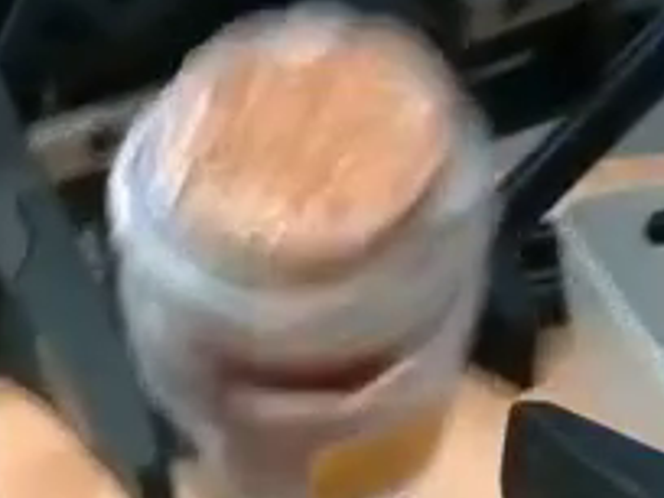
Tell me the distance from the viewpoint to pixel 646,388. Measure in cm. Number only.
36.8
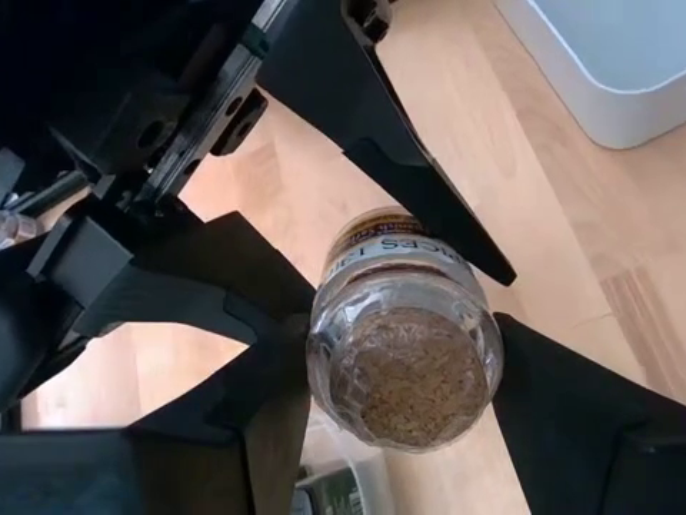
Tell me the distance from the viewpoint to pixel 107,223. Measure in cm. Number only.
11.1
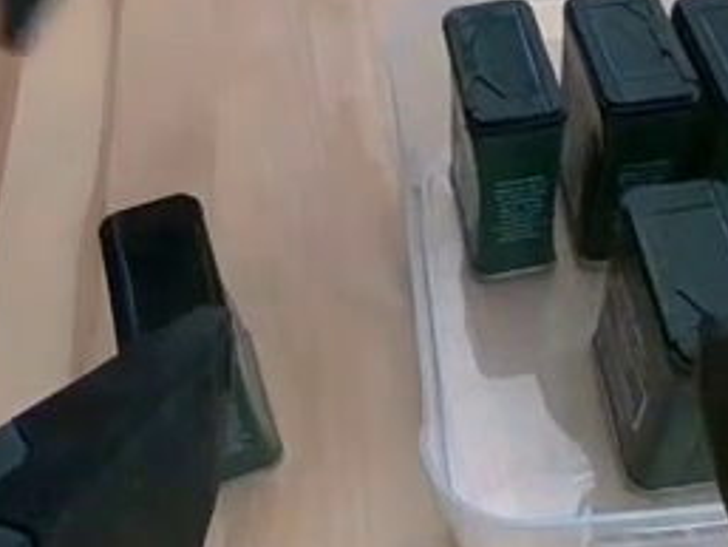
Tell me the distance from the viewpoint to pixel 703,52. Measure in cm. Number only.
28.2
